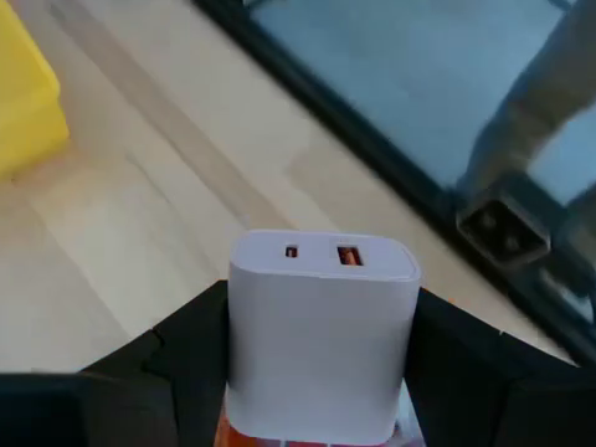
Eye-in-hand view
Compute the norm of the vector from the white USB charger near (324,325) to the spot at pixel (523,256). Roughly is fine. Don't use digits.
Two hundred four millimetres
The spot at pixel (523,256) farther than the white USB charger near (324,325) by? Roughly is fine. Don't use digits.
One hundred sixty millimetres
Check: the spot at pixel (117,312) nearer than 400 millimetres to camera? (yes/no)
Yes
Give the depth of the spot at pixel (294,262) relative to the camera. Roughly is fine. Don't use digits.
Eighty-three millimetres
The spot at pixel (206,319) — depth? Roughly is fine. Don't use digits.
Seventy-nine millimetres
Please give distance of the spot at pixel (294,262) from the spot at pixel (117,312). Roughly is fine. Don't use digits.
One hundred eighty-nine millimetres
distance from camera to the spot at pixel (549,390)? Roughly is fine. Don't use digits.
Fifty-six millimetres
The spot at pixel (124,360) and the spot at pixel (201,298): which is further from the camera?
The spot at pixel (201,298)
